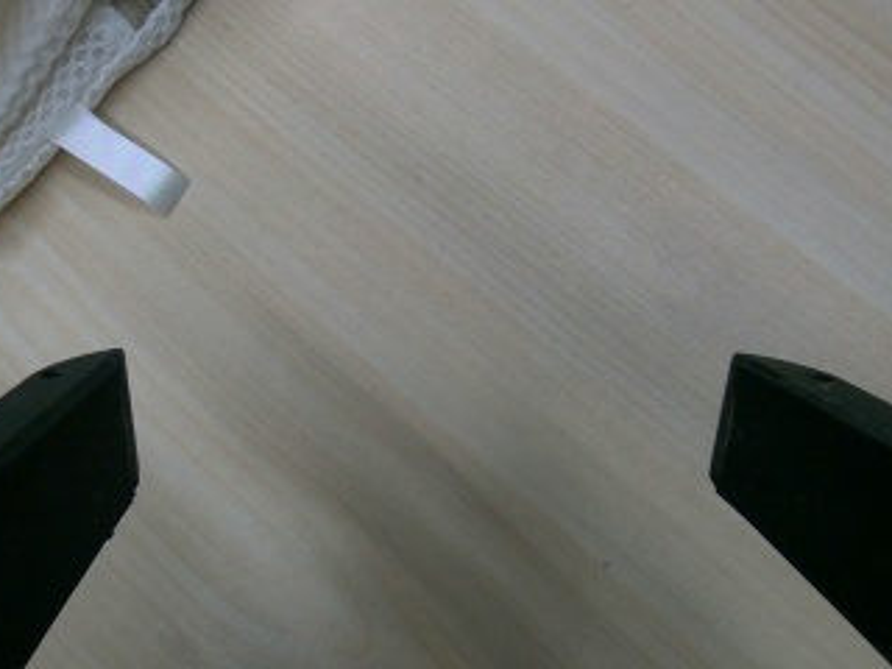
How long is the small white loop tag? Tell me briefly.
3.3 centimetres, roughly.

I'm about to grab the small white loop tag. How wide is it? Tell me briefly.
About 1.1 centimetres.

